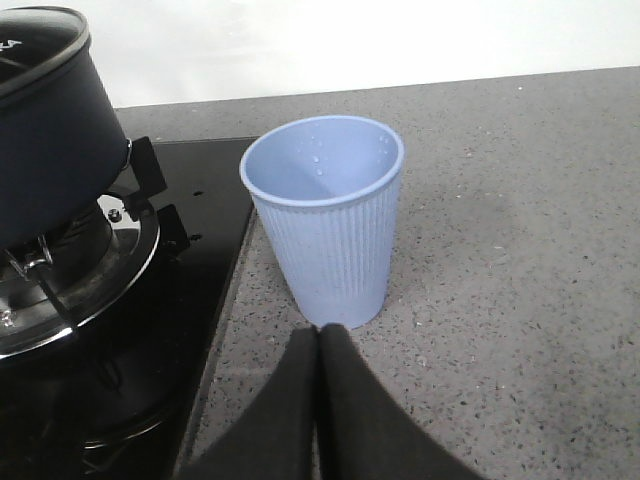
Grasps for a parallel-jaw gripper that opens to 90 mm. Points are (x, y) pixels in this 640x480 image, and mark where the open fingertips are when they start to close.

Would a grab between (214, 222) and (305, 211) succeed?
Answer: Yes

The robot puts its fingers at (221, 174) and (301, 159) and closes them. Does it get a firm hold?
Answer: No

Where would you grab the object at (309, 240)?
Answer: [[240, 224], [413, 208]]

